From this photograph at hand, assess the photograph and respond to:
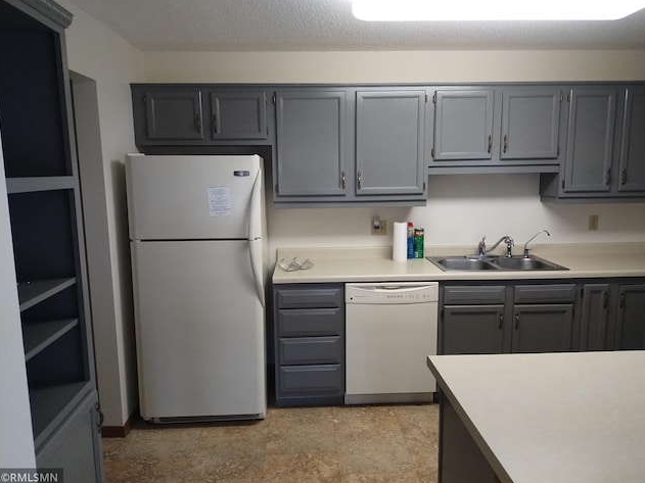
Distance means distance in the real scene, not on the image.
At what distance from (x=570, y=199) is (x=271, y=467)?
2605mm

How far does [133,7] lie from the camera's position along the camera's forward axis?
2279 millimetres

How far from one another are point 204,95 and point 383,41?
1226mm

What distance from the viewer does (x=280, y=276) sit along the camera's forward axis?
2868mm

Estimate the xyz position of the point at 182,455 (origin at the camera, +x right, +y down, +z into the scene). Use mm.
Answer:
(-789, 1209, 2504)

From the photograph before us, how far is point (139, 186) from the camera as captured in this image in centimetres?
252

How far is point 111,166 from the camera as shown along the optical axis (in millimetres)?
2554

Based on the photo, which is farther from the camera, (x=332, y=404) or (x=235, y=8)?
(x=332, y=404)

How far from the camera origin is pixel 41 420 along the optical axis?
1.38 meters

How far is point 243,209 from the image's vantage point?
2583 millimetres

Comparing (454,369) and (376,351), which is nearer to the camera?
(454,369)

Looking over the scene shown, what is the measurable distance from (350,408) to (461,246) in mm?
1456

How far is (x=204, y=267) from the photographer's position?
261 centimetres

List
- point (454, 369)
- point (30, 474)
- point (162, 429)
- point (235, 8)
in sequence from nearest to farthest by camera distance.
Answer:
1. point (30, 474)
2. point (454, 369)
3. point (235, 8)
4. point (162, 429)

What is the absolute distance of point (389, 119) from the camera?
2.93 metres

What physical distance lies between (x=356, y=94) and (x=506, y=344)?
192 cm

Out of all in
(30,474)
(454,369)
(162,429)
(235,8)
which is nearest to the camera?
(30,474)

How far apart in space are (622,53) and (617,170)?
0.92 metres

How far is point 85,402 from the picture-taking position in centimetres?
156

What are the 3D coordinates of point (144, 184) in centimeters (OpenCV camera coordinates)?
(-101, -32, 252)

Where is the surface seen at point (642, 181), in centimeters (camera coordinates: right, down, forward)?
(220, -41, 304)

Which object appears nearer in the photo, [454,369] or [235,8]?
[454,369]

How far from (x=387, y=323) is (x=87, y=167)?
201 cm
